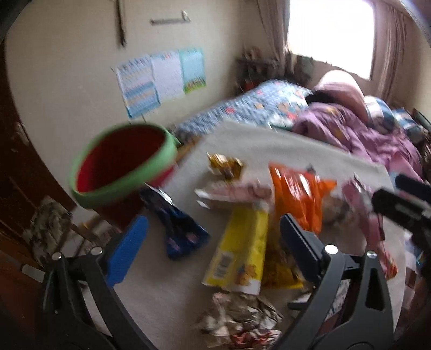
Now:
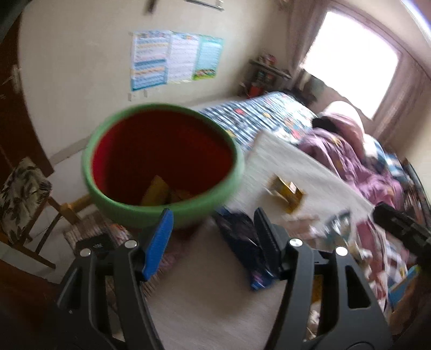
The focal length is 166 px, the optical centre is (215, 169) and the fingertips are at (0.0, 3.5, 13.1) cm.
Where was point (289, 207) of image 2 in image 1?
[228, 179]
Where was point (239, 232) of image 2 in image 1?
[154, 205]
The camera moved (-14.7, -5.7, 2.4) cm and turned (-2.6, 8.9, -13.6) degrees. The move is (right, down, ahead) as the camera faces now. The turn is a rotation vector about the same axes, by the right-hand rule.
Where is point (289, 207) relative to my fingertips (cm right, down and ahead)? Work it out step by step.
Same point in image 1: (228, 179)
Lens distortion: too large to triangulate
Depth ≈ 25.6 cm
Right of the camera ≈ 12.6 cm
Down from the camera ≈ 6.4 cm
Offset = (right, down, depth) - fingertips = (12.6, 6.4, 25.6) - (0.0, 3.5, 13.1) = (12.6, 2.9, 12.5) cm
Between the fingers? no
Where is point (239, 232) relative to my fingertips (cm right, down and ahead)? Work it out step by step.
Same point in image 1: (154, 205)
Lens distortion: small
With the camera's turn undone = (154, 205) rotated by (2.6, -8.9, 13.6) degrees = (117, 180)
Parallax in x = 117 - 239 = -122 px
Pixels from centre = 117 - 215 = -98 px
Depth = (focal length × move right - pixels from centre × move ahead) / parallax = (166 × (-14.7) - (-98) × 2.4) / (-122) = (-2440.2 - (-235.2)) / (-122) = -2205 / (-122) = 18.1 cm
Right of the camera ≈ 2.8 cm
Down from the camera ≈ 7.3 cm
Offset = (right, down, depth) - fingertips = (2.8, 7.3, 18.1) - (0.0, 3.5, 13.1) = (2.8, 3.8, 5.0) cm
Between the fingers? no
